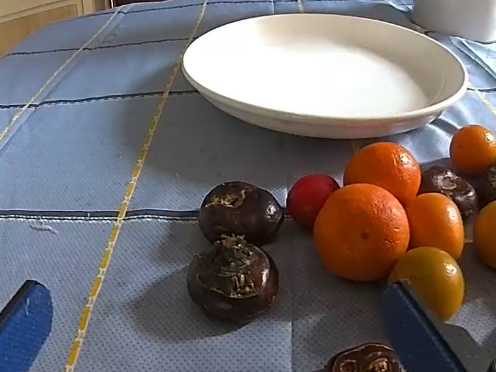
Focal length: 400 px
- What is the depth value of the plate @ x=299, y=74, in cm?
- Maybe 36.9 centimeters.
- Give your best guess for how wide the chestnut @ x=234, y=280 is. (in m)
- Maybe 0.040 meters.
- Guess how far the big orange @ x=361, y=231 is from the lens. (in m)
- The camera is 0.171 meters from the big orange @ x=361, y=231.
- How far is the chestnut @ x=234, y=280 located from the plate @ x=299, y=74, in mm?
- Roughly 252 millimeters.
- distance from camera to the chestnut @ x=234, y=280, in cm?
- Roughly 17.3 centimeters.
